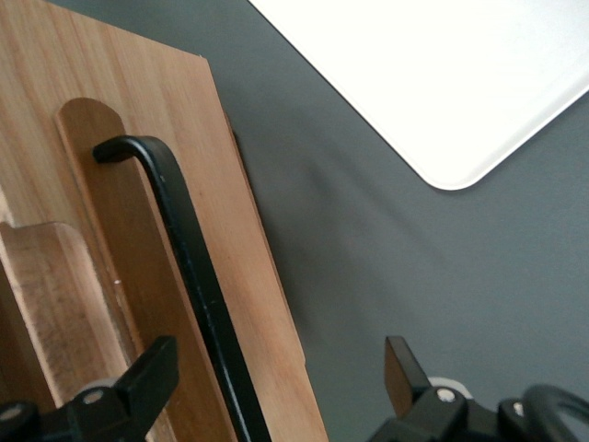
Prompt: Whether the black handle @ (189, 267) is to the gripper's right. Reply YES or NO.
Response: NO

